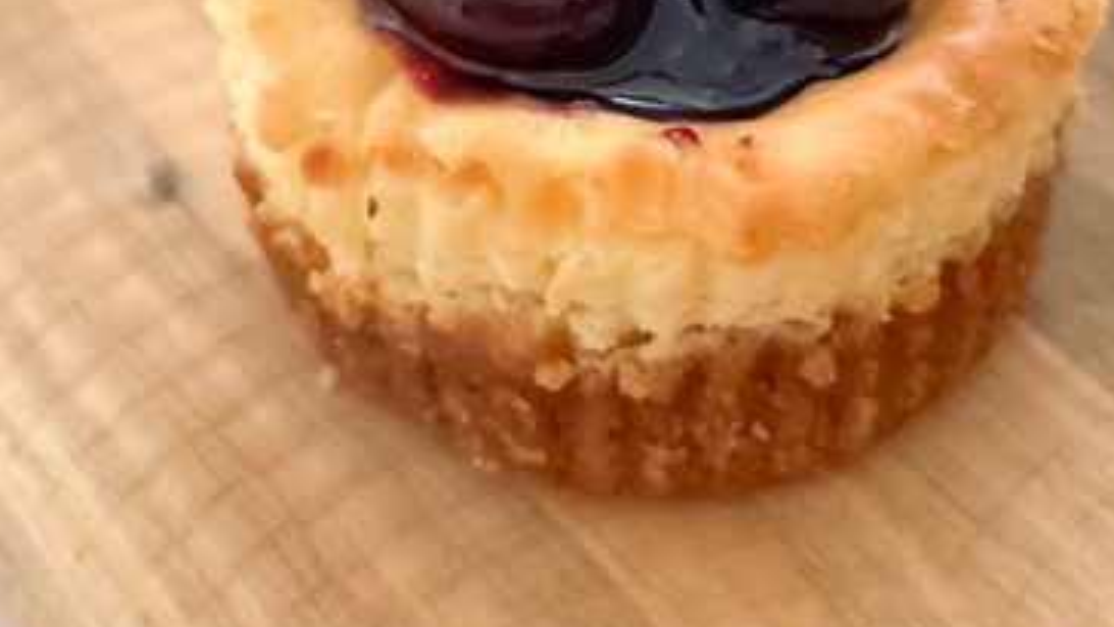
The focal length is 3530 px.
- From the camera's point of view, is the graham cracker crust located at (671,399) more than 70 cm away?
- No.
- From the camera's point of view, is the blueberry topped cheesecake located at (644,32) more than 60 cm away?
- No.
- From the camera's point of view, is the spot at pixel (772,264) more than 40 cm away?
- No.
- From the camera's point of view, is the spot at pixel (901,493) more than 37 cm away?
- No.
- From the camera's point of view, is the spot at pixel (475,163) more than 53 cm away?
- No.
